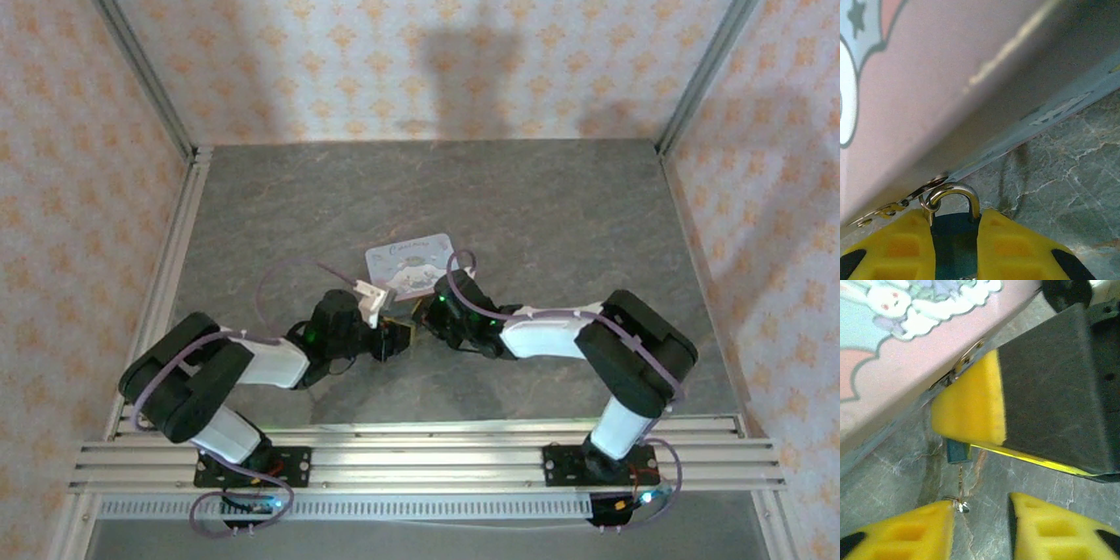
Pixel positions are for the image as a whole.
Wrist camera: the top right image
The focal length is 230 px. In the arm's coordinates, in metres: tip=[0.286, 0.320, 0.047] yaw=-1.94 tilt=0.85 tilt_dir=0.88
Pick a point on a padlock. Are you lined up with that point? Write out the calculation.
Padlock: at (953, 248)
Spot straight below the gripper: (1002, 200)
Gap right in the image ≈ 0.019 m (measured in the arm's xy plane; from this camera angle, the point appears left of the landing spot)
Gap up in the image ≈ 0.009 m (measured in the arm's xy plane; from this camera angle, the point appears below the landing spot)
Image right, in the arm's axes = (cos(yaw), sin(yaw)) = (cos(-1.94), sin(-1.94)) = (-0.361, -0.933)
Image up, in the arm's axes = (-sin(yaw), cos(yaw)) = (0.933, -0.361)
Move = gap right × image right + gap up × image up = 0.019 × (-0.361, -0.933) + 0.009 × (0.933, -0.361) = (0.002, -0.021) m
Goal = tip + move = (0.286, 0.320) + (0.002, -0.021) = (0.288, 0.299) m
Length of the move = √(0.002² + (-0.021)²) = 0.021 m
Lined up (within 0.02 m)? 0.021 ≥ 0.02, so no
